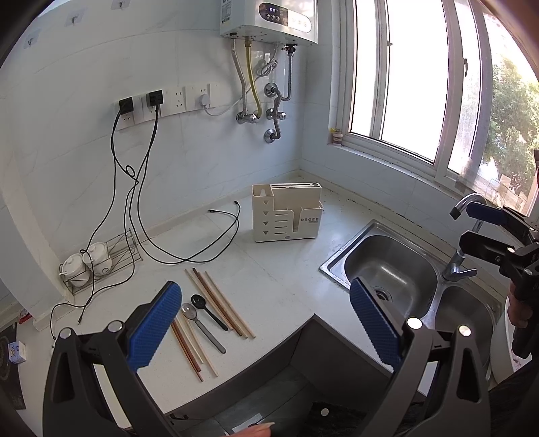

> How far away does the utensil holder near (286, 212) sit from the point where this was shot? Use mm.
around 603 mm
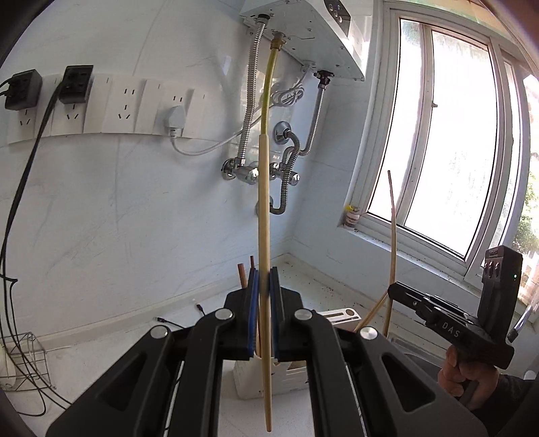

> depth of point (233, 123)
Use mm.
around 383 mm
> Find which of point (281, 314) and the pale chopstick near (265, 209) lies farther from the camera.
the pale chopstick near (265, 209)
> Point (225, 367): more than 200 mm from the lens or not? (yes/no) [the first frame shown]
yes
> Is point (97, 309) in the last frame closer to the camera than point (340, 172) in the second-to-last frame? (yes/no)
yes
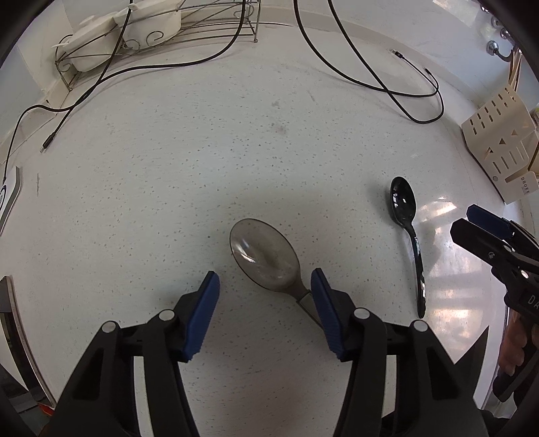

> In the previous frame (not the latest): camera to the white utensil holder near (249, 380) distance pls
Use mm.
around 250 mm
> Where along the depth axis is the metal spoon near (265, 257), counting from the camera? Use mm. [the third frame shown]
around 125 mm
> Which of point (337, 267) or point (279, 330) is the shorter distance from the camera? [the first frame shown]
point (279, 330)
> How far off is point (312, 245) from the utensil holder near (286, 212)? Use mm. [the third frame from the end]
around 146 mm
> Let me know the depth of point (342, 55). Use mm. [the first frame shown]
around 637 mm
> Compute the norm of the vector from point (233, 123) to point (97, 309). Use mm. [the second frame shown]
around 477 mm
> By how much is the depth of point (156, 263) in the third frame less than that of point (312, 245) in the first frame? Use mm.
530 mm
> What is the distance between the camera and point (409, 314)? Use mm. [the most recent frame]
around 135 mm
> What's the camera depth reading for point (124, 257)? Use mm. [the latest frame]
around 122 mm
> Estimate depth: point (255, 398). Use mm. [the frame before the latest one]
around 288 mm
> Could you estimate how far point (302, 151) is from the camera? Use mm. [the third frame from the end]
around 1009 mm
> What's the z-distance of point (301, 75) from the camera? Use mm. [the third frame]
around 189 mm
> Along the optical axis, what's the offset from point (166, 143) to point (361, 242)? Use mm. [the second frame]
around 326 mm
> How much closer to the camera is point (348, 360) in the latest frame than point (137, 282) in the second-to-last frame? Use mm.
292 mm
